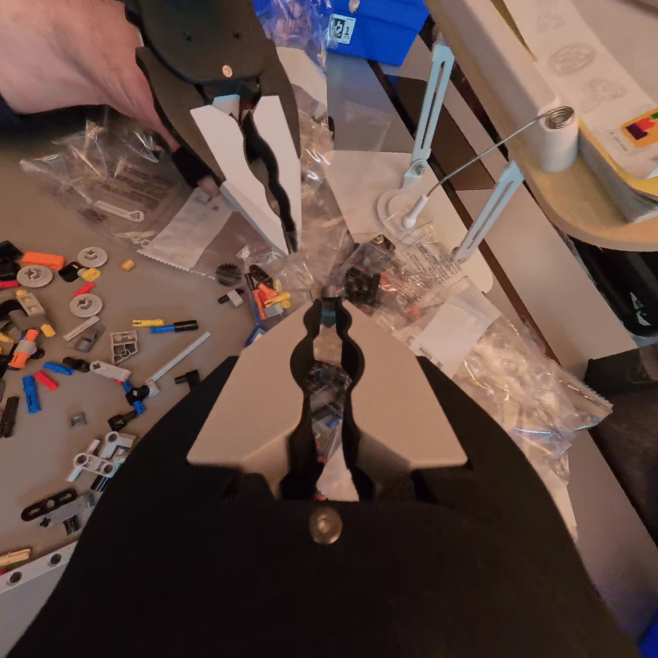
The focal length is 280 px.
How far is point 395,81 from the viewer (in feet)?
1.558

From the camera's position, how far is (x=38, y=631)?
0.135 ft

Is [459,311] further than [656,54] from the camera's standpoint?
Yes

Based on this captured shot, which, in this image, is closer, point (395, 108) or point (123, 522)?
point (123, 522)

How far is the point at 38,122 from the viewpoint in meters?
0.247

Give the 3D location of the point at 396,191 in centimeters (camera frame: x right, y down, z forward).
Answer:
(8.5, -17.0, 35.2)

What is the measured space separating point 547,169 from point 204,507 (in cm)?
21.5

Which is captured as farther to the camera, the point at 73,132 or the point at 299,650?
the point at 73,132

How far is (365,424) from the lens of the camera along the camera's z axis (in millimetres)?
72

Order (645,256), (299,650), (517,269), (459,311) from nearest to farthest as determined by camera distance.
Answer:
1. (299,650)
2. (459,311)
3. (517,269)
4. (645,256)

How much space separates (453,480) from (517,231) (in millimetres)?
458

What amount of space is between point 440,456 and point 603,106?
192 mm

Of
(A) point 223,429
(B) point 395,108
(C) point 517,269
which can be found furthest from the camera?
(B) point 395,108

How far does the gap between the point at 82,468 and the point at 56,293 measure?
0.416ft

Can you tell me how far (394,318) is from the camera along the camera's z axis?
0.746 ft

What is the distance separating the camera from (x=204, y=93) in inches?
6.88

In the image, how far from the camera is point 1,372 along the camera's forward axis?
0.179 m

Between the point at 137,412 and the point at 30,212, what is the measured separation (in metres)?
0.186

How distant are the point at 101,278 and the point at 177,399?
0.113 m

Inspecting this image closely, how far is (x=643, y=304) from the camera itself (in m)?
0.890

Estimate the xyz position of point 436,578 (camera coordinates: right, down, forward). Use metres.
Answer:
(0.016, 0.038, 0.043)

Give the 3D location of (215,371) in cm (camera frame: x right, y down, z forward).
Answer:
(-3.5, 1.3, 8.8)

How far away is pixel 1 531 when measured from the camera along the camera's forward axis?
0.155 meters
